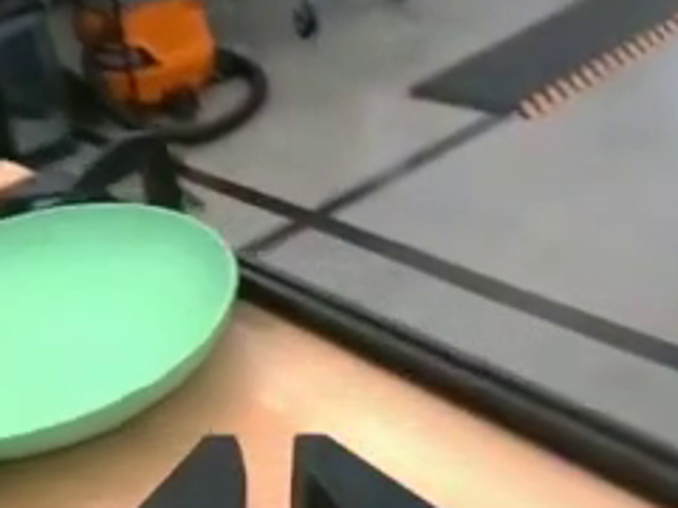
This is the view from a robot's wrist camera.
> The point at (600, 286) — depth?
216.1 cm
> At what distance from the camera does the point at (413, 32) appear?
378.4 cm
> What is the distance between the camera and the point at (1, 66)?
277.0 cm
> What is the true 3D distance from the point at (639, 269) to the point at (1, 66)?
191.3 cm
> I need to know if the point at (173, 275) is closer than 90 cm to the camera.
yep
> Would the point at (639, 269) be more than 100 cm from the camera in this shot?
yep
